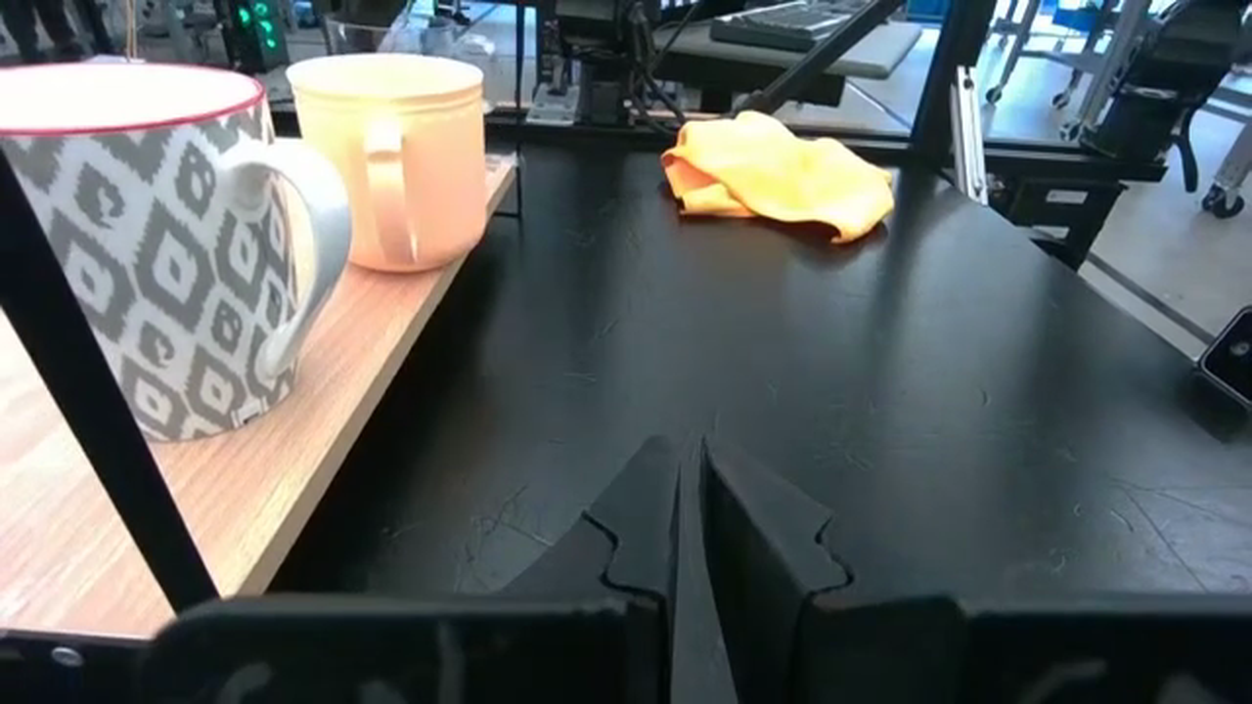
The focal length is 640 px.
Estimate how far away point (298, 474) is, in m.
0.173
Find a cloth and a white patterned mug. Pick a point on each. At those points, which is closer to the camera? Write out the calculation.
Cloth: pixel (746, 173), depth ≈ 55.0 cm
White patterned mug: pixel (149, 159), depth ≈ 14.0 cm
Comparison: 14.0 < 55.0
Closer: white patterned mug
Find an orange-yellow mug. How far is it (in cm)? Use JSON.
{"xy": [388, 106], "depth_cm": 25.8}
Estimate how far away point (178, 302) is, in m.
0.155
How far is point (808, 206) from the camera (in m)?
0.539
